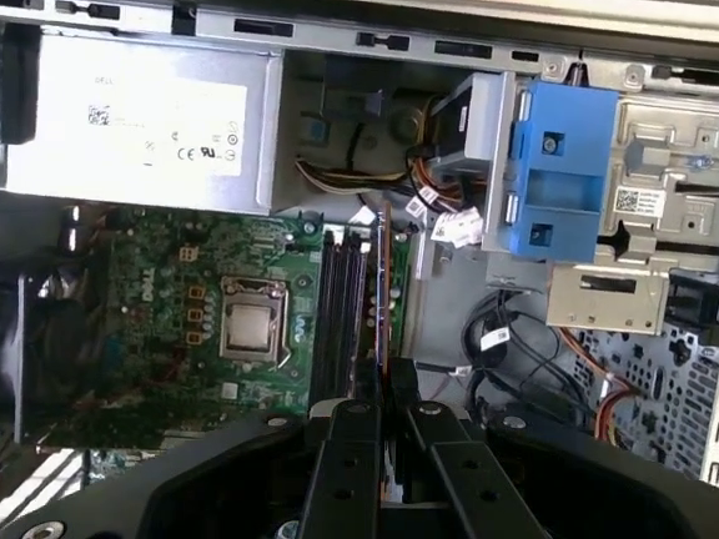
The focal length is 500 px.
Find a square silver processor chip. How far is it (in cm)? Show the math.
Position in the image: (254, 303)
Edge pixels: (253, 360), (254, 280)
Size in pixels = √((254 − 253)² + (360 − 280)²) = 80 px
True size ≈ 6.4 cm
Distance from the camera = focal length × true size / size in pixels = 500 × 6.4 / 80 = 40.0 cm
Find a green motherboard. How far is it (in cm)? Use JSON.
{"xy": [210, 310], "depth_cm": 38.6}
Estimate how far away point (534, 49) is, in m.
0.23
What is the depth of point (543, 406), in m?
0.39
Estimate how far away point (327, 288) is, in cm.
38.5
